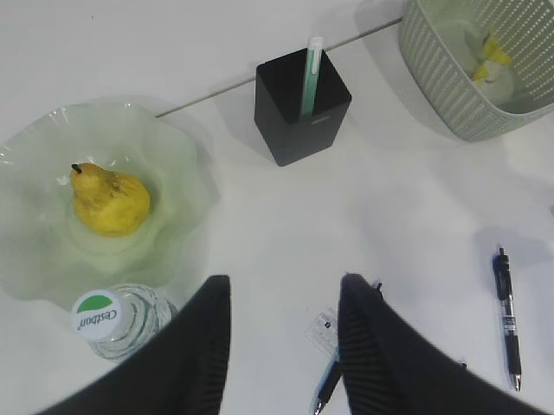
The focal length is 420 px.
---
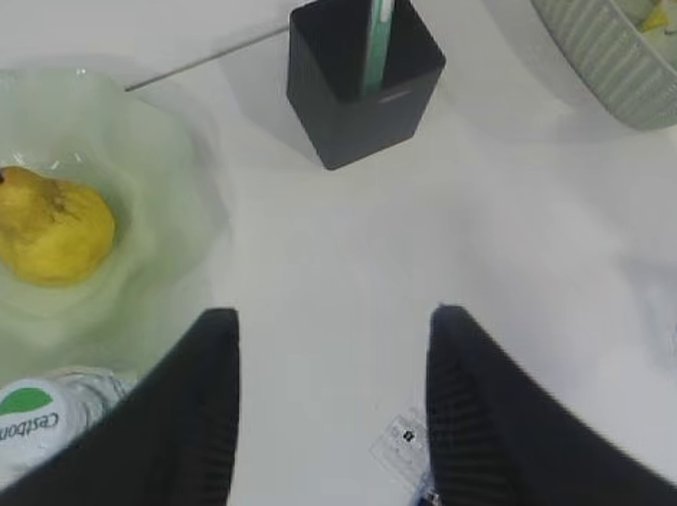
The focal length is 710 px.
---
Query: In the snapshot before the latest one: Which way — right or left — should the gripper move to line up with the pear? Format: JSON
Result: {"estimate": "left"}
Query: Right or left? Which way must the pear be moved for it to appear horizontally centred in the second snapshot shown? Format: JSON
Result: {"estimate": "right"}
